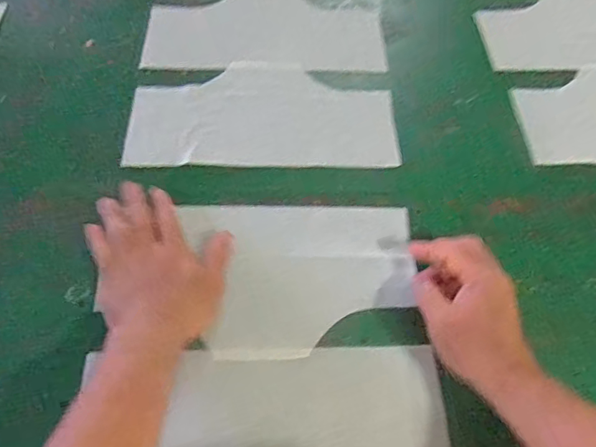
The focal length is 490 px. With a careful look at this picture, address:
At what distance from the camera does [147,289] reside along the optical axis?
1.517ft

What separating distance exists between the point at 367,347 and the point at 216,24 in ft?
1.631

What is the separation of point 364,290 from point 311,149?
19.1 cm

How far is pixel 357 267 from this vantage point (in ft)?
1.719

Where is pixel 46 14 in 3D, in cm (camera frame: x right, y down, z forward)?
(-35.9, -29.9, 70.4)

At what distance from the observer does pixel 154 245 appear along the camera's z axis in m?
0.503

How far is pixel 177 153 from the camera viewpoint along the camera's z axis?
0.583 m

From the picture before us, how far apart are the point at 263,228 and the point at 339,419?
207mm

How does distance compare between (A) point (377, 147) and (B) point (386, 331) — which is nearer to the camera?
(B) point (386, 331)

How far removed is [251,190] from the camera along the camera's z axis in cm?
56.8

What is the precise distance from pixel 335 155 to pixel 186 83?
0.719 ft

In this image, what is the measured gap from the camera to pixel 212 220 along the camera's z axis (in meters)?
0.533

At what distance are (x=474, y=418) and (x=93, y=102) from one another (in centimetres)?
55.9

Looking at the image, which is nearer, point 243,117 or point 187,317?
point 187,317

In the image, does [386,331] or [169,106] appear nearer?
[386,331]

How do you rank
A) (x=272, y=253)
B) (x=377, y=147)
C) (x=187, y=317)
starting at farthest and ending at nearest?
1. (x=377, y=147)
2. (x=272, y=253)
3. (x=187, y=317)

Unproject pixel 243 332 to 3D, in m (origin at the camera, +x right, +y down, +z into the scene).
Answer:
(-0.052, 0.104, 0.474)

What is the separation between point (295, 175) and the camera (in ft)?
1.897

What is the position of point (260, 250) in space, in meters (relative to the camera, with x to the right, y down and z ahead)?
(-0.039, 0.028, 0.519)

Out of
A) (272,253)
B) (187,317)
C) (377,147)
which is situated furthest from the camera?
(377,147)

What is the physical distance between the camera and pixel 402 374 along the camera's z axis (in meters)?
0.465

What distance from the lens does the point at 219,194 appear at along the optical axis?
559 millimetres

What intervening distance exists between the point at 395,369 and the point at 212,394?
171 millimetres
